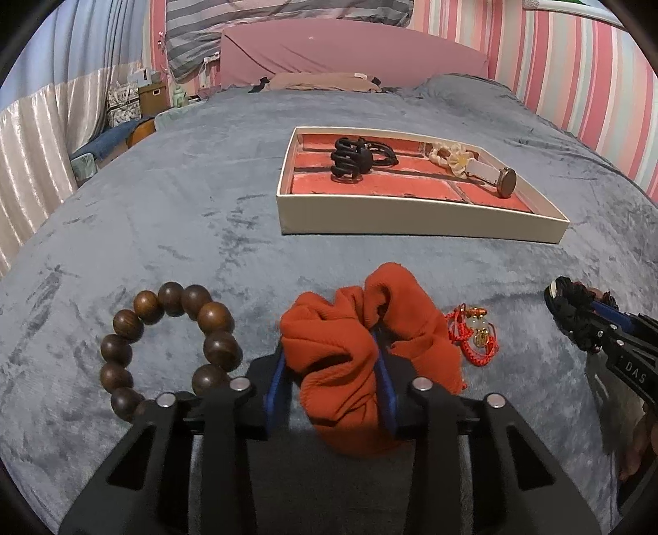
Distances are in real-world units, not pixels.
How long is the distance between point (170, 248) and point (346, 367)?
0.579 feet

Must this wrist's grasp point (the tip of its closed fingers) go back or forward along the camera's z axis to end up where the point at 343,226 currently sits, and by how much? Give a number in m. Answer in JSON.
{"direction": "forward", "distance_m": 0.065}

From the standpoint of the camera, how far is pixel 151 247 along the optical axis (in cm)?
18.2

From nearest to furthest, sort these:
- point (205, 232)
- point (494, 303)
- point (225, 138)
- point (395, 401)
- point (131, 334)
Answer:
point (395, 401)
point (131, 334)
point (494, 303)
point (205, 232)
point (225, 138)

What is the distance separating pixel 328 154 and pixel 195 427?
356 millimetres

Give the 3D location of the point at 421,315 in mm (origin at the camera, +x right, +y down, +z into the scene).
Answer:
(41, 20, 107)

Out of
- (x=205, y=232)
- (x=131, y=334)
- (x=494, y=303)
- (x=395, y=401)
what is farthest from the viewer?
(x=205, y=232)

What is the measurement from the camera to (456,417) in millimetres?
57

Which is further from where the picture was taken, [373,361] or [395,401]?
[373,361]

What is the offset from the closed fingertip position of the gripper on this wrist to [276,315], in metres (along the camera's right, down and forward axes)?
(-0.030, -0.008, 0.012)

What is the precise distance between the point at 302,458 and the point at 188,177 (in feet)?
1.105

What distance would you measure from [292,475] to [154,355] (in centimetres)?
10.1

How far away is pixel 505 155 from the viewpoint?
49.0 centimetres

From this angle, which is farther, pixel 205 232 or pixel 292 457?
pixel 205 232

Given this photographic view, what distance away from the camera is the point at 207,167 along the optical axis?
0.307 meters

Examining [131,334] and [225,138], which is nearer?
[131,334]

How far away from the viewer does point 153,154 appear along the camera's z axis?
1.249ft

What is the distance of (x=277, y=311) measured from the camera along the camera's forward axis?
0.145m

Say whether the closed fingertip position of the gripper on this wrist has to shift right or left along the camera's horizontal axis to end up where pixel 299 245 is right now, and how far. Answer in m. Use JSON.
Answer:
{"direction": "left", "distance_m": 0.023}

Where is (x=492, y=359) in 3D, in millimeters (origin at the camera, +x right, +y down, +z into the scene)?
(97, 53, 122)

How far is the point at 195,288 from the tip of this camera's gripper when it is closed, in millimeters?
83

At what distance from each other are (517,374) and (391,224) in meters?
0.145

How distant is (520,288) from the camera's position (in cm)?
16.3

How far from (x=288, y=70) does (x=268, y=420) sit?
1865mm

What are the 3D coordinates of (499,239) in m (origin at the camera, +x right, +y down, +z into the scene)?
(0.167, -0.030, 0.209)

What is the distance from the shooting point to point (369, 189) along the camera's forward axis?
262 millimetres

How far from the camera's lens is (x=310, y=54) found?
122.9cm
